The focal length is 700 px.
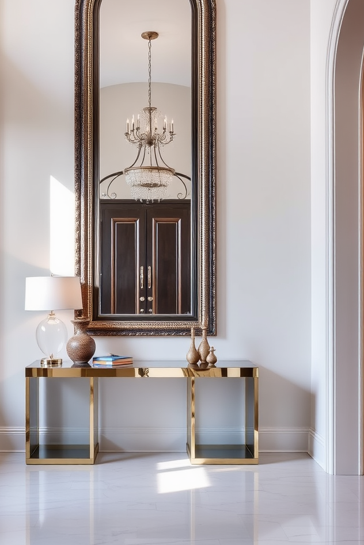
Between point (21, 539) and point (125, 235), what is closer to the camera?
point (21, 539)

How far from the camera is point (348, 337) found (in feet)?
14.6

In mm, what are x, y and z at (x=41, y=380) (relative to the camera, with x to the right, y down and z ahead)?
(-985, 760, 4897)

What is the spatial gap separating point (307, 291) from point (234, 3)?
2126 millimetres

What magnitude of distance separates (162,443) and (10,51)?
117 inches

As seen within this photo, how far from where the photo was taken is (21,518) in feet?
11.5

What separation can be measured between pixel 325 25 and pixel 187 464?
3.01m

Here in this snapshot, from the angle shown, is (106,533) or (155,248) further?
(155,248)

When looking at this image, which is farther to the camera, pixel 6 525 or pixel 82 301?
pixel 82 301

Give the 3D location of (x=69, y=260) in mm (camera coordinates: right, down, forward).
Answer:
(-790, -83, 4878)

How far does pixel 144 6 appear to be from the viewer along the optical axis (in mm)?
4919

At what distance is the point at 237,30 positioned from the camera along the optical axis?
4914 mm

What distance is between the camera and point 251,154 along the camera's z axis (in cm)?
494

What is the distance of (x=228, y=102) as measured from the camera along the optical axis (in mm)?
4917

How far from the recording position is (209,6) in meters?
4.87

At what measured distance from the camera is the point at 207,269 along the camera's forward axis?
16.0ft

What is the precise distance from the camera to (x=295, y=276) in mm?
4956

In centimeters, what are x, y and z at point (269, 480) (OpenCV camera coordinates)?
(52, 124, 428)

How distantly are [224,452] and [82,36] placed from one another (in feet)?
10.0

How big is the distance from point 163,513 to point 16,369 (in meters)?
1.73

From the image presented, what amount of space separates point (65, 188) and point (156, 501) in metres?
2.21
